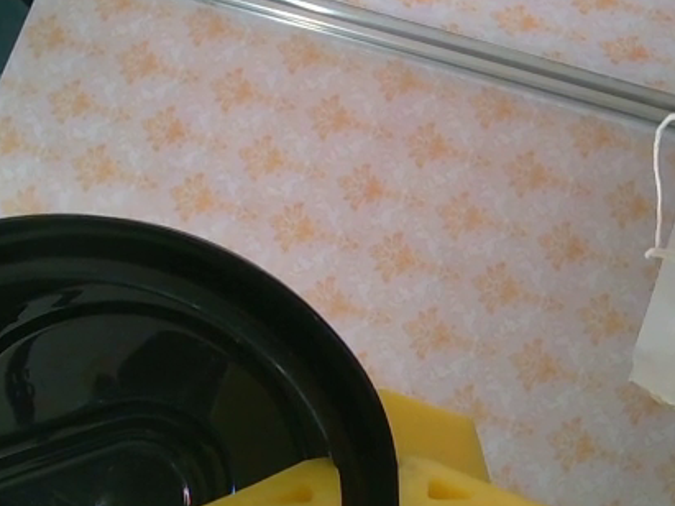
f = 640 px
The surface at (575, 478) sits 68.6 cm from the camera.
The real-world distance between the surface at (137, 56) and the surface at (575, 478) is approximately 71.2 cm.
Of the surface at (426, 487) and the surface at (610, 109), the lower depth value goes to the surface at (426, 487).
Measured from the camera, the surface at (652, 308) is 30.6 cm away.
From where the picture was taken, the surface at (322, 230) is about 74.9 cm away.
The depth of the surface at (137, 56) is 80.0 cm.
